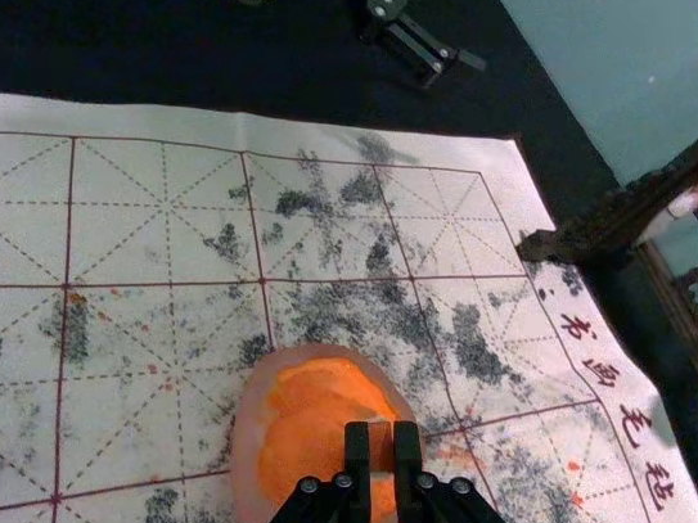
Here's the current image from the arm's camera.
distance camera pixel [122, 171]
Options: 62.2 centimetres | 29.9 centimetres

29.9 centimetres

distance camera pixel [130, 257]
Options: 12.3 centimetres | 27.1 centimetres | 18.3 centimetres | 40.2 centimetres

27.1 centimetres

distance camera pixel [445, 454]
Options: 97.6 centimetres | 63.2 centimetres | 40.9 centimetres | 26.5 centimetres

26.5 centimetres

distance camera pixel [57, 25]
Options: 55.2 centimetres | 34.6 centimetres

34.6 centimetres

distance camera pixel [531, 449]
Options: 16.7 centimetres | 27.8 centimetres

27.8 centimetres

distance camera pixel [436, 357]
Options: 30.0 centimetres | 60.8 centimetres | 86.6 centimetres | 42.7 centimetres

30.0 centimetres

